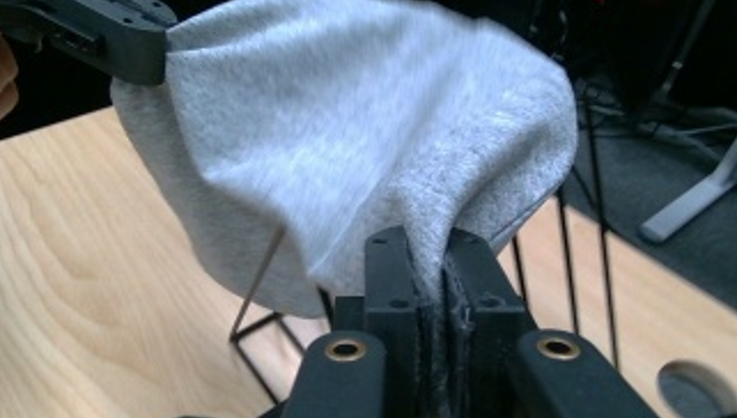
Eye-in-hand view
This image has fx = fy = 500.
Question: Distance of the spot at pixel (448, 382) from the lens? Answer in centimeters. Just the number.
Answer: 8.4

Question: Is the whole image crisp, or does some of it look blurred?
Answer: Some of it looks blurred, and the image is a little soft overall.

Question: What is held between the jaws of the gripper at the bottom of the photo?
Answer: light grey fabric

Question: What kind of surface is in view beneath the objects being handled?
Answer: a light wood-grain tabletop

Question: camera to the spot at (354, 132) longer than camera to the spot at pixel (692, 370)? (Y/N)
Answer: N.

